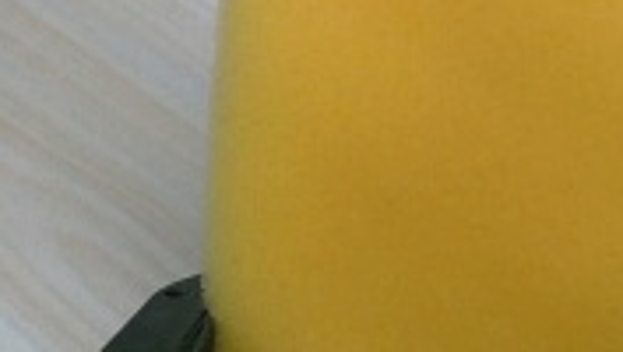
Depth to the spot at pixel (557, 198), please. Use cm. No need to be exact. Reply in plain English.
Estimated at 8 centimeters.
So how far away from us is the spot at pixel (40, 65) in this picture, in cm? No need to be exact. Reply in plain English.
22 centimeters or so.
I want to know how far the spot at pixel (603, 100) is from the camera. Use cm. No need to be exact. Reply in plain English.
The depth is 8 centimeters.
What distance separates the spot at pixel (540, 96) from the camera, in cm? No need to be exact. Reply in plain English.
8 centimeters, roughly.
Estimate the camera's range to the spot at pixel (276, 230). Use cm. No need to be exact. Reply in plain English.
Roughly 9 centimeters.
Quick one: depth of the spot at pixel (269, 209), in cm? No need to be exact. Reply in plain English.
It's roughly 9 centimeters from the lens.
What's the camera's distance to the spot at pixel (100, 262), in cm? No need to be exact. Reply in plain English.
Depth: 20 centimeters.
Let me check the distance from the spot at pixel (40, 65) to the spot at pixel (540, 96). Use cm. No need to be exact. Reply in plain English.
Close to 17 centimeters.
